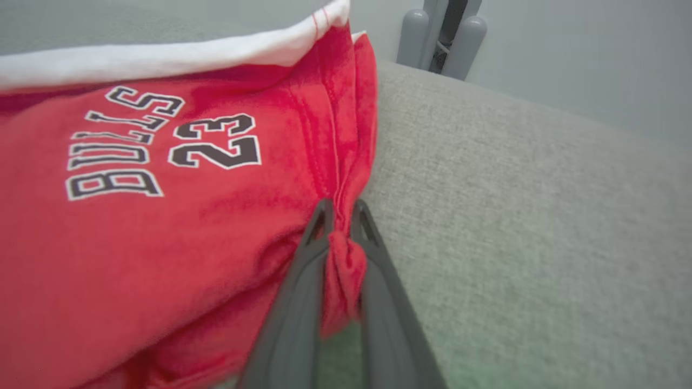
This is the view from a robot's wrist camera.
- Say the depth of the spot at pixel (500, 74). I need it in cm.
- Close to 45.9 cm.
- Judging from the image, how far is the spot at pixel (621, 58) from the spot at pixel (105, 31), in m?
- Around 0.621 m, point to point.
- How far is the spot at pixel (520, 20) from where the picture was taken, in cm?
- 37.8 cm from the camera.
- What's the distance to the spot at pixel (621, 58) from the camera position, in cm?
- Its depth is about 36.3 cm.
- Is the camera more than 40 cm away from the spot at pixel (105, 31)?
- nope
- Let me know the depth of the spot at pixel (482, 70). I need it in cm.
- The depth is 46.3 cm.
